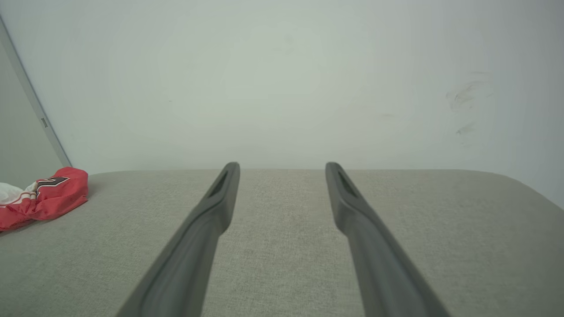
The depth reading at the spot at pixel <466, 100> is twenty-one inches.
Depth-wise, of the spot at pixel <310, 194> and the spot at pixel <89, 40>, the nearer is the spot at pixel <310, 194>.
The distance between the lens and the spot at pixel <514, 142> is twenty-one inches.
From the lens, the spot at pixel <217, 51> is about twenty-four inches away.
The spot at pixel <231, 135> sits twenty-eight inches from the camera.
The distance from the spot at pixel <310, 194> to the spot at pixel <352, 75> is fourteen inches.
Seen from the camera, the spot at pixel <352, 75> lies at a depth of twenty-two inches.
